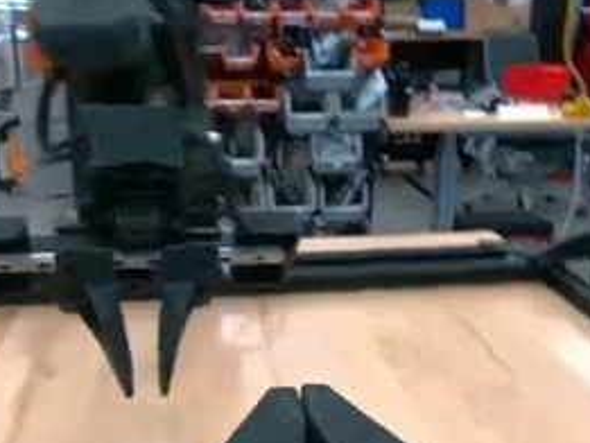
**Question:** Find the distance between the point at [109, 111] and the camera.
**Answer:** 35.5 cm

**Question:** Find the distance between the point at [109, 398] and the camera.
**Answer:** 52.7 cm

**Question:** Find the distance between the point at [256, 310] and the camera.
**Answer:** 69.4 cm

**Question:** Find the distance between the point at [412, 7] and the camera.
**Answer:** 364.4 cm

**Question:** Find the distance between the point at [136, 109] and the camera.
**Answer:** 36.0 cm

